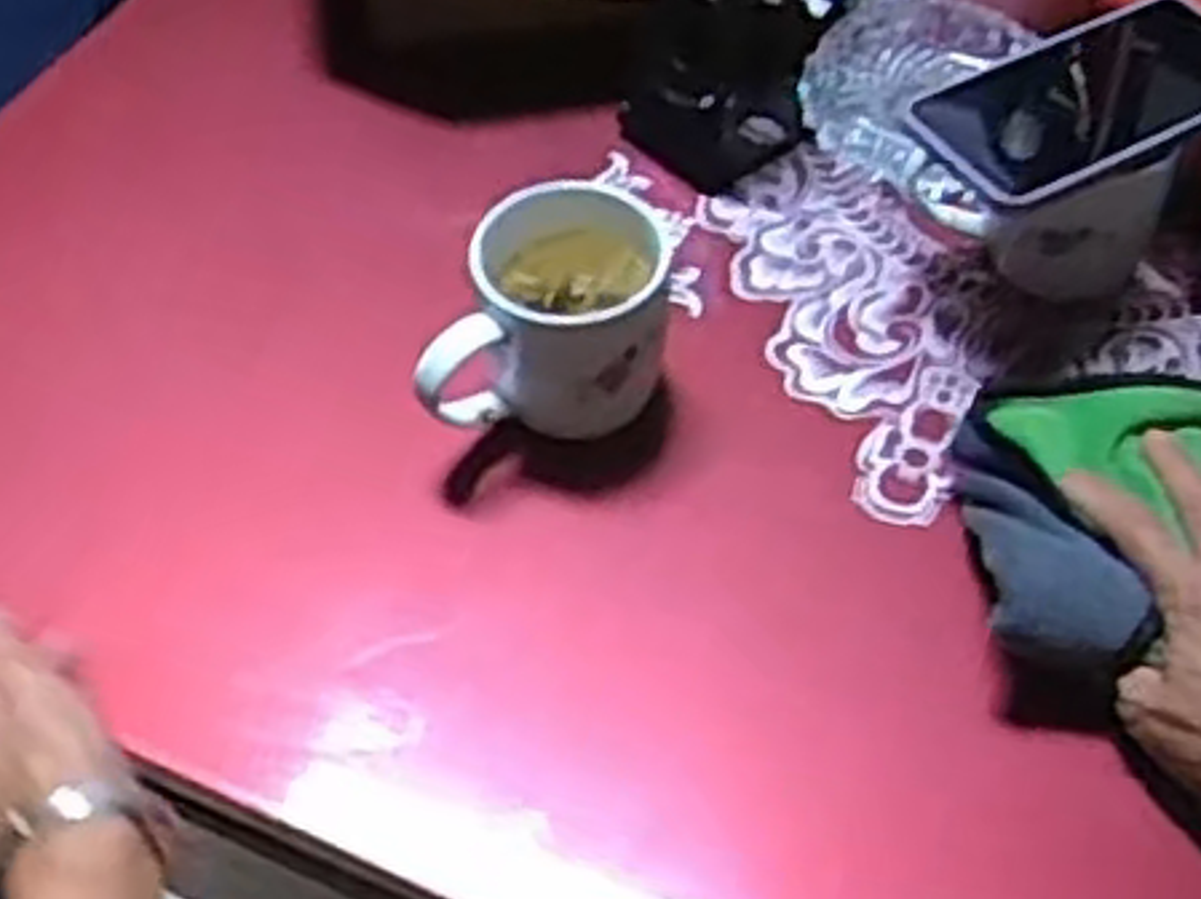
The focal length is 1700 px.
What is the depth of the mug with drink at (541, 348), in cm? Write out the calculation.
Edge pixels: (414, 366), (661, 364)
Actual size ≈ 10.2 cm
Apparent size = √((661 - 414)² + (366 - 364)²) = 247 px
Depth = focal length × actual size / apparent size = 1700 × 10.2 / 247 = 70.2 cm
